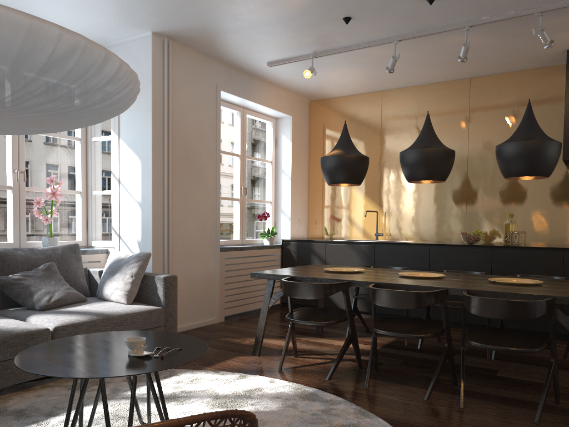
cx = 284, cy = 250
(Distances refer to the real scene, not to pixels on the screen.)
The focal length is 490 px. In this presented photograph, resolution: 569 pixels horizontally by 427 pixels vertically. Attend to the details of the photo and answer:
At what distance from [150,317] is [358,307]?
9.02 ft

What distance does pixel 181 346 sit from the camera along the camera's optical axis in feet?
7.84

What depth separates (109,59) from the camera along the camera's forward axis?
5.40 ft

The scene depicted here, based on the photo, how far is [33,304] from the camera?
3.51 m

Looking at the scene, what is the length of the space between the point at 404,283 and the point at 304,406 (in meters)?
1.08

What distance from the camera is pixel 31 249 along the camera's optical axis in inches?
156

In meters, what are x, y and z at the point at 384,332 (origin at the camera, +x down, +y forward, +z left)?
(0.53, 3.17, -0.65)

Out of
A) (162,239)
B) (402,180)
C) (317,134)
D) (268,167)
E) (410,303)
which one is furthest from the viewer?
(268,167)

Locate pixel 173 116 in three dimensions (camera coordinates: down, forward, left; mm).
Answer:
(-1275, 4680, 1061)

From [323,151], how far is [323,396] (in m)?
4.32

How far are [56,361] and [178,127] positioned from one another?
3.12m

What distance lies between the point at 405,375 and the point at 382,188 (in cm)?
324

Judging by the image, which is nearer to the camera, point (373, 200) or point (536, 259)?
point (536, 259)

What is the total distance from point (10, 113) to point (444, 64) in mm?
4626

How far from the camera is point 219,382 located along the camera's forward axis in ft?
10.8

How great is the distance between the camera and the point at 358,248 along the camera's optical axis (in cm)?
573

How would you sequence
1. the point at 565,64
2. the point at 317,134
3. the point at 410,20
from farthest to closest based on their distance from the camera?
the point at 317,134 → the point at 565,64 → the point at 410,20

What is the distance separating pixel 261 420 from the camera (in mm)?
2663

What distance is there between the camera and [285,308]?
6323 mm

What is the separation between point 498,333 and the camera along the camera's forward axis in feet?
10.1

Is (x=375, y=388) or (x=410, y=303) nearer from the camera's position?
(x=410, y=303)

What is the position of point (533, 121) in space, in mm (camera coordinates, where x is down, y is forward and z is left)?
(-875, 3334, -1687)

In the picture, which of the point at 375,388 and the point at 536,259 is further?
the point at 536,259
